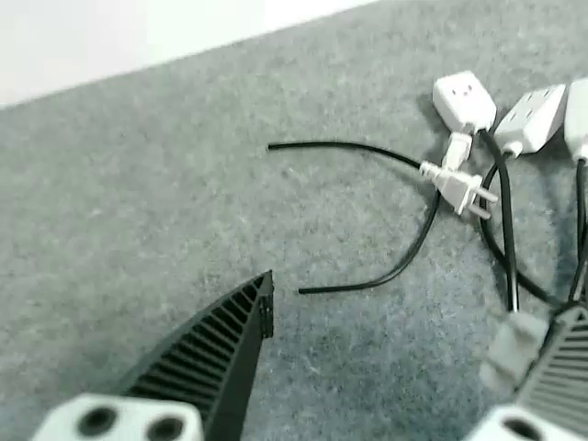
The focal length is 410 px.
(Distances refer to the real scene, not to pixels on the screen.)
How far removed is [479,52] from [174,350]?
0.332 meters

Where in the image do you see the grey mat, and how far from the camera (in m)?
(139, 184), 0.324 m

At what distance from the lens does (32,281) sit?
0.970ft

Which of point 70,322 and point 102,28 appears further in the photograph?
point 102,28

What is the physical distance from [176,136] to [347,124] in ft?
0.465

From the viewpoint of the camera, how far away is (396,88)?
12.72 inches

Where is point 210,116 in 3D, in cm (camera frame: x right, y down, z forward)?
(-7.0, -8.9, 35.1)

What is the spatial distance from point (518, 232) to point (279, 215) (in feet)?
0.477

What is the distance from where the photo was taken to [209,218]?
293 mm

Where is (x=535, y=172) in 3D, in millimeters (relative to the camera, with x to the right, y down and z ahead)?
(150, -31, 259)

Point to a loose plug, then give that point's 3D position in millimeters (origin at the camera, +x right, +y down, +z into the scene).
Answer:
(461,186), at (98, -20, 244)

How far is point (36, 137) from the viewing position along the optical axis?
385 mm

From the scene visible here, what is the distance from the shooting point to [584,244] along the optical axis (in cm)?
22.5

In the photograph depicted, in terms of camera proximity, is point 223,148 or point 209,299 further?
point 223,148

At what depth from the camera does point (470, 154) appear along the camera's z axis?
275 millimetres

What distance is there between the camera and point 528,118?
0.257 m

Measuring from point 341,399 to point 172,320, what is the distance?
0.112m

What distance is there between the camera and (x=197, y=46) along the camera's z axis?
1.438 feet

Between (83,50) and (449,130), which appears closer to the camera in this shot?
(449,130)
